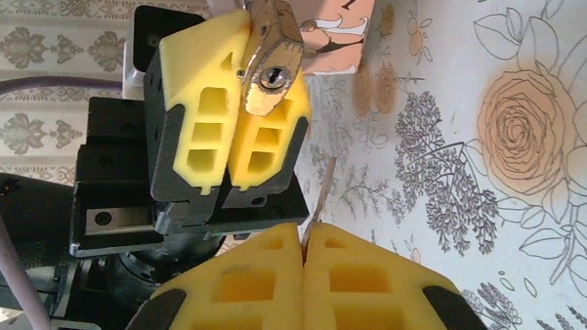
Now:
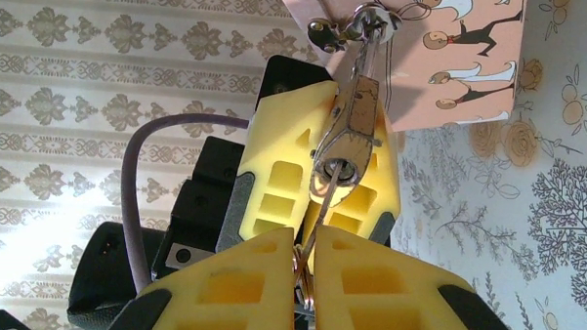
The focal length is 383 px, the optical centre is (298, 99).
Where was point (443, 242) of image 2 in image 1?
[341, 216]
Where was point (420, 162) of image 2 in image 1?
[322, 142]
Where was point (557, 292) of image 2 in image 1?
[417, 225]
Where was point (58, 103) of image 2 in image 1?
out of view
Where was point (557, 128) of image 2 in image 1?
[407, 63]
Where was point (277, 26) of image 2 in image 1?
hidden
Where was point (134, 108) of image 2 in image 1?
[36, 128]
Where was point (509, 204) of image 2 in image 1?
[382, 154]
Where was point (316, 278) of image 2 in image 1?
on the gripper
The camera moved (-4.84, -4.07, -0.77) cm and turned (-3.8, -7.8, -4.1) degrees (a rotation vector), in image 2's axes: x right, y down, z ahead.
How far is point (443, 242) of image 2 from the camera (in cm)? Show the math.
In image 1: (341, 216)
Lens distortion: small
Without the rotation = (341, 216) rotated by (3.8, 7.8, 4.1) degrees = (386, 196)
Disparity in x = 386 − 443 = -57 px
Pixels from centre = 386 − 298 = 88 px
Depth = (focal length × move right − pixels from centre × move ahead) ÷ disparity = (383 × (-4.84) − 88 × (-0.77)) ÷ (-57) = (-1853.72 − (-67.76)) ÷ (-57) = -1785.96 ÷ (-57) = 31.3 cm
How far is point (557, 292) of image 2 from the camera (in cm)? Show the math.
In image 1: (417, 225)
Lens distortion: small
Without the rotation = (417, 225) rotated by (3.8, 7.8, 4.1) degrees = (465, 213)
Disparity in x = 465 − 557 = -92 px
Pixels from centre = 465 − 298 = 167 px
Depth = (focal length × move right − pixels from centre × move ahead) ÷ disparity = (383 × (-4.84) − 167 × (-0.77)) ÷ (-92) = (-1853.72 − (-128.59)) ÷ (-92) = -1725.13 ÷ (-92) = 18.8 cm
